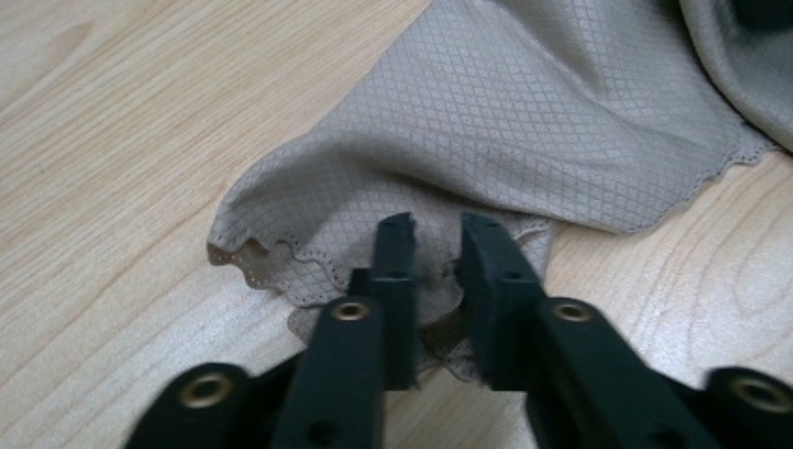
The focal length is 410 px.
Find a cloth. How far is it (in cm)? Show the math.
Location: (524, 120)
Edges: (382, 57), (543, 269)
Span in the image = √((543 - 382)² + (269 - 57)²) = 266 px
True span ≈ 7.3 cm
Depth = focal length · true span / span in the image = 410 · 7.3 / 266 = 11.3 cm
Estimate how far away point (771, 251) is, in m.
0.114
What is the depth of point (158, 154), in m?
0.132
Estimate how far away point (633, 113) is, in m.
0.113
